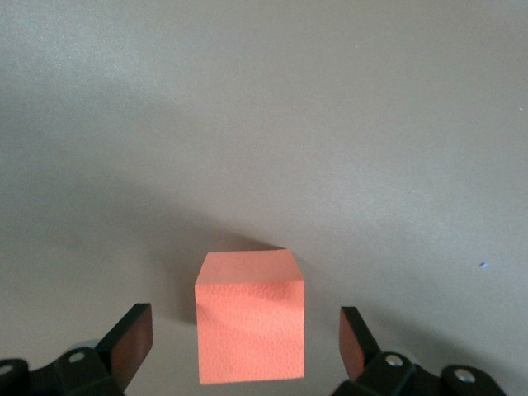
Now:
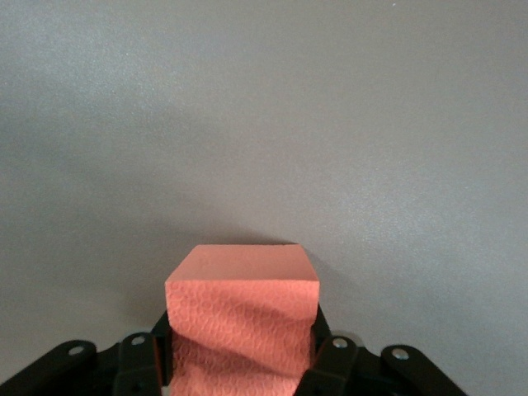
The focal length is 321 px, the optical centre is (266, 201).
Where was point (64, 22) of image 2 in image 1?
[90, 62]
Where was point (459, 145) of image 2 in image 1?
[408, 159]
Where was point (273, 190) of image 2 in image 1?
[261, 196]
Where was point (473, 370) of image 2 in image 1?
[417, 333]
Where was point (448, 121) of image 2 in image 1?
[399, 140]
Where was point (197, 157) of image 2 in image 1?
[200, 170]
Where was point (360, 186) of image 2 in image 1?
[330, 192]
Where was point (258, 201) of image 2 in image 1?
[249, 205]
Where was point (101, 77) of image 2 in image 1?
[120, 106]
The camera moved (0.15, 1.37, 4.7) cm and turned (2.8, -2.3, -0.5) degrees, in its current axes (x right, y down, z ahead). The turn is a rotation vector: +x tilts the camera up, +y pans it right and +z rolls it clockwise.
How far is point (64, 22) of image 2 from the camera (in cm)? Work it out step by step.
Match in image 1: (90, 62)
Lens distortion: small
Without the rotation = (90, 62) rotated by (-2.8, 2.3, 0.5) degrees = (111, 81)
Disparity in y = 81 - 22 = 59 px
Pixels from centre = 81 - 201 = -120 px
Depth = (focal length * move down - pixels from centre * move ahead) / disparity = (321 * 1.37 - (-120) * 4.7) / 59 = (439.77 - (-564)) / 59 = 1003.77 / 59 = 17.0 cm
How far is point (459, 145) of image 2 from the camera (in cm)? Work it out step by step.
Match in image 1: (408, 159)
Lens distortion: small
Without the rotation = (408, 159) rotated by (-2.8, 2.3, 0.5) degrees = (423, 176)
Disparity in x = 423 - 459 = -36 px
Pixels from centre = 423 - 266 = 157 px
Depth = (focal length * move right - pixels from centre * move ahead) / disparity = (321 * 0.15 - 157 * 4.7) / (-36) = (48.15 - 737.9) / (-36) = -689.75 / (-36) = 19.2 cm
